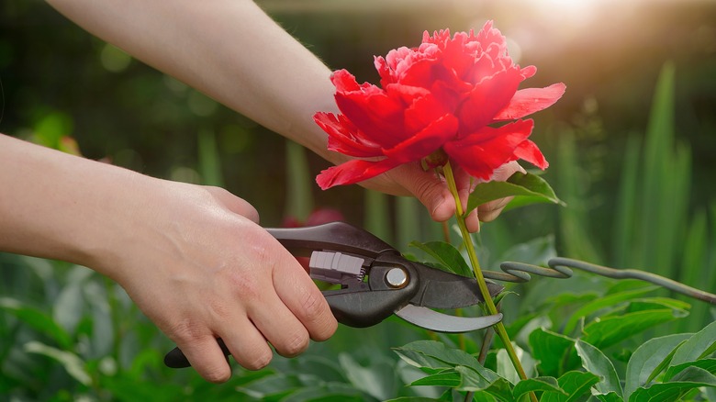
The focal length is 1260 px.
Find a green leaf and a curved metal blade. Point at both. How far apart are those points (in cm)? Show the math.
Green leaf: at (441, 358), depth ~ 73.9 cm
Curved metal blade: at (445, 319), depth ~ 80.4 cm
Gap across the image ~ 1.8 cm
Depth gap = 80.4 - 73.9 = 6.5 cm
Total distance = sqrt(gap across the image**2 + depth gap**2) = sqrt(1.8**2 + 6.5**2) = 6.7 cm
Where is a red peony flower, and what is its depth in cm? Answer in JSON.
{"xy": [437, 109], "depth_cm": 72.1}
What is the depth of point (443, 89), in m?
0.72
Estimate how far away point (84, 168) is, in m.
0.77
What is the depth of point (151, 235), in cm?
76.7
